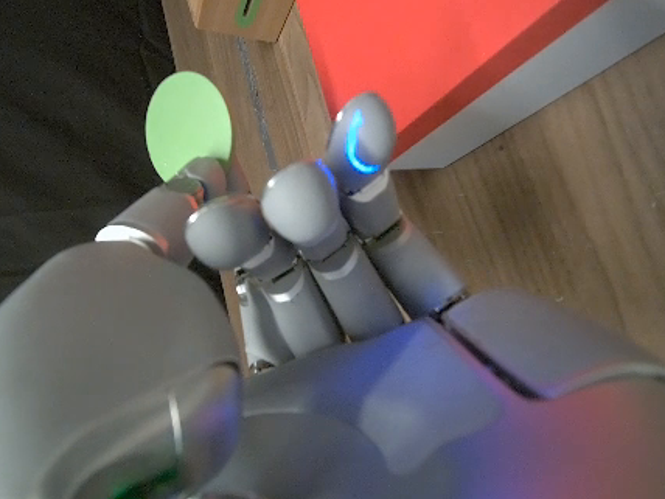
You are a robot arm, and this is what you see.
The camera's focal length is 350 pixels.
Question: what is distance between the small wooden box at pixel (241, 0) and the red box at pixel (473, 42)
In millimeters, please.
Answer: 273 mm.

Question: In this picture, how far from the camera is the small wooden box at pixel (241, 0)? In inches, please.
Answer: 12.7 in.

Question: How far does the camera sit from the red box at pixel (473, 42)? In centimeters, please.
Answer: 13.6 cm.

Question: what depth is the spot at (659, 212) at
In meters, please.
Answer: 0.168 m.

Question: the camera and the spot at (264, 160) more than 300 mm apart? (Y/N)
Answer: Y.

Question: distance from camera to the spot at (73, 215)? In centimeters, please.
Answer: 51.3 cm.

